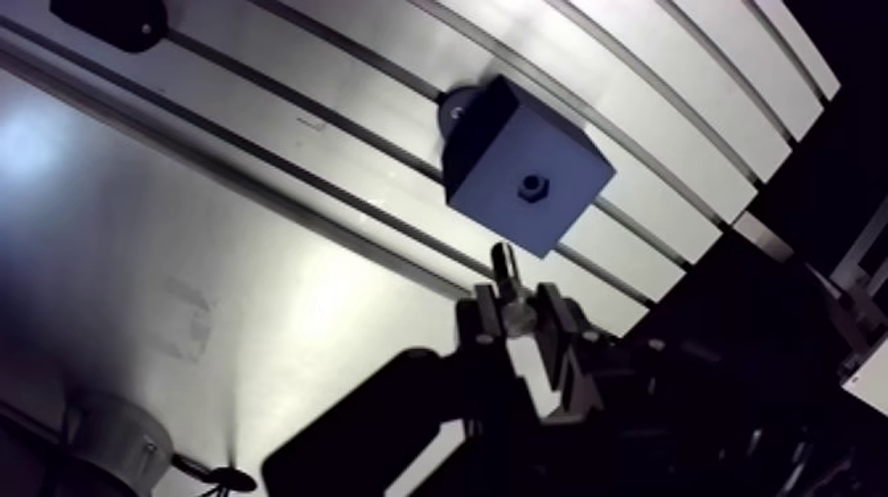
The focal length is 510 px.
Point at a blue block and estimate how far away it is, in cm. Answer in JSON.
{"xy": [529, 171], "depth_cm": 28.4}
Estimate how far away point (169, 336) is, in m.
0.429
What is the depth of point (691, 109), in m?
0.338
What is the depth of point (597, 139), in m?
0.347
